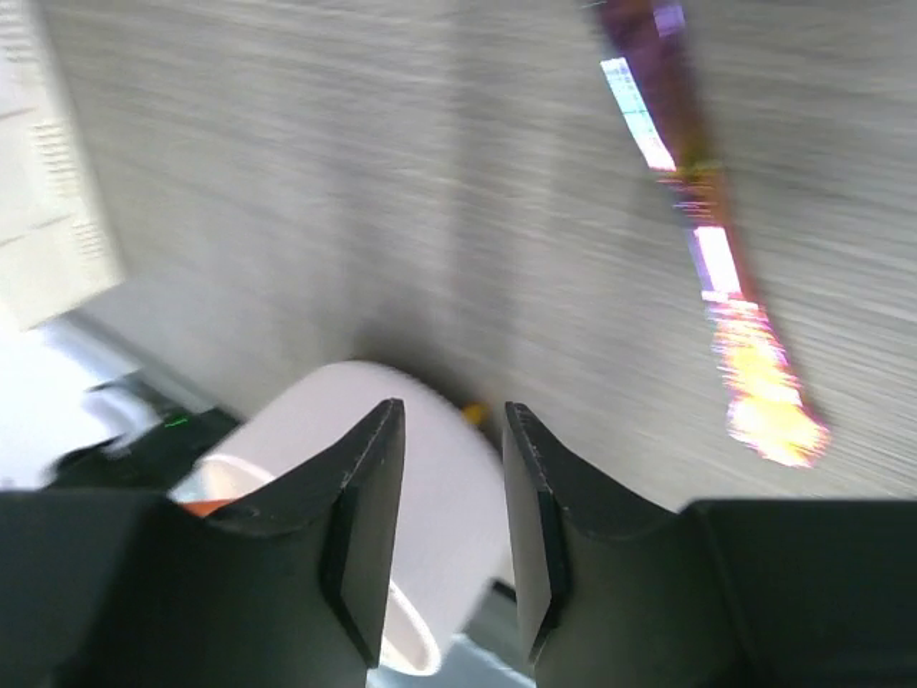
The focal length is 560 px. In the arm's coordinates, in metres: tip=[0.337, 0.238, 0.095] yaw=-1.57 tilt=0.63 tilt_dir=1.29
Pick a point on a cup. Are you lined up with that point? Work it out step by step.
Cup: pixel (431, 489)
Spot straight below the gripper: (583, 274)
Error right in the picture ≈ -0.032 m
Error up in the picture ≈ -0.095 m
Picture right, in the arm's axes = (cos(yaw), sin(yaw)) = (cos(-1.57), sin(-1.57)) = (0.001, -1.000)
Picture up, in the arm's axes = (-sin(yaw), cos(yaw)) = (1.000, 0.001)
Move = error right × picture right + error up × picture up = -0.032 × (0.001, -1.000) + (-0.095) × (1.000, 0.001) = (-0.095, 0.032) m
Target = tip + move = (0.337, 0.238) + (-0.095, 0.032) = (0.242, 0.270) m
Distance to move = √((-0.095)² + 0.032²) = 0.100 m
Lined up (within 0.02 m)? 0.100 ≥ 0.02, so no
